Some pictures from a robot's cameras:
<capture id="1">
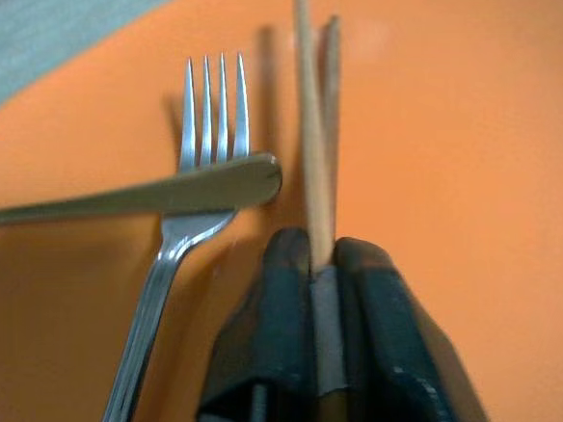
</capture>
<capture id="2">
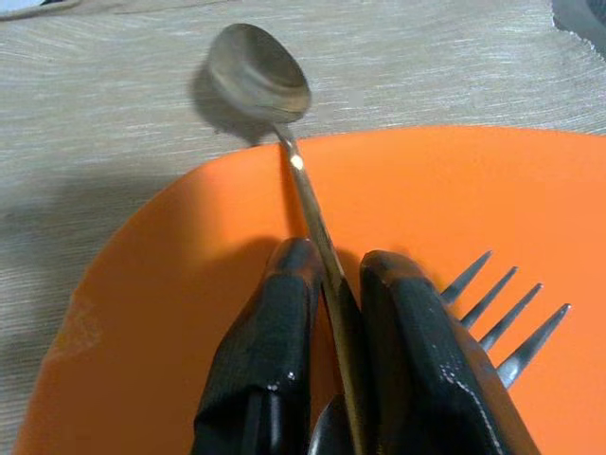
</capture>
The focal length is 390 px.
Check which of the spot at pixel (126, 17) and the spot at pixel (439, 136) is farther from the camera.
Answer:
spot at pixel (126, 17)
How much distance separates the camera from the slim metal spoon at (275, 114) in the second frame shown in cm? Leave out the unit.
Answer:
15.9
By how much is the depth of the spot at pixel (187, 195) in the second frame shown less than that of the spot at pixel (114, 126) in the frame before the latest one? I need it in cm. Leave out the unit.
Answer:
2.9
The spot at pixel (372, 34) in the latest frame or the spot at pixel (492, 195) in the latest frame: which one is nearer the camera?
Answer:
spot at pixel (492, 195) in the latest frame
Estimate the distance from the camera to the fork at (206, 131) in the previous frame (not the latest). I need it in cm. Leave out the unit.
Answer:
13.6
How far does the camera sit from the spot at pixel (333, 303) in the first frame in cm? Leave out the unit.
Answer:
7.8
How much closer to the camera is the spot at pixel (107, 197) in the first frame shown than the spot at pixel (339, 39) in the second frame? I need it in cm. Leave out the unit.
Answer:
7.8
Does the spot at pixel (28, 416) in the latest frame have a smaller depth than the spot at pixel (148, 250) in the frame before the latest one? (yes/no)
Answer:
yes
